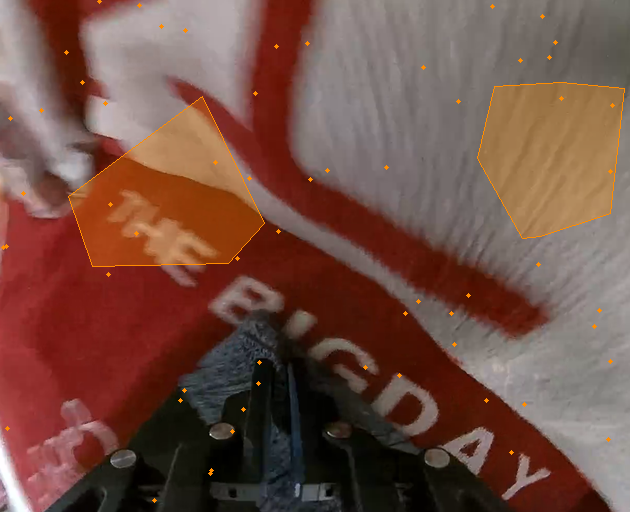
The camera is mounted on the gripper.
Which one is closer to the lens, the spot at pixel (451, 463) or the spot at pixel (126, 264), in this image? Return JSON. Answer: {"estimate": "spot at pixel (451, 463)"}
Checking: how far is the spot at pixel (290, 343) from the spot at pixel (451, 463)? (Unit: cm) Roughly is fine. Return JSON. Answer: {"estimate_cm": 9}
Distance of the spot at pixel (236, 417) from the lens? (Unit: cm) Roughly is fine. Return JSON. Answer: {"estimate_cm": 8}
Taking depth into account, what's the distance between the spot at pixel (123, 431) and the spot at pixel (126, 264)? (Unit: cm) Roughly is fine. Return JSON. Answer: {"estimate_cm": 10}
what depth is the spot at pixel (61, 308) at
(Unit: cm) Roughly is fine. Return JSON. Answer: {"estimate_cm": 18}
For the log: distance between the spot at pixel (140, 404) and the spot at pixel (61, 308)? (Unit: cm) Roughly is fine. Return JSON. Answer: {"estimate_cm": 11}
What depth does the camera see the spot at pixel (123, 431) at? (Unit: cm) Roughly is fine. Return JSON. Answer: {"estimate_cm": 14}
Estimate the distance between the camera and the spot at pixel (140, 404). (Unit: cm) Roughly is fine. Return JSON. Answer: {"estimate_cm": 14}
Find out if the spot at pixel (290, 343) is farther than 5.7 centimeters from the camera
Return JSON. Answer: {"estimate": true}
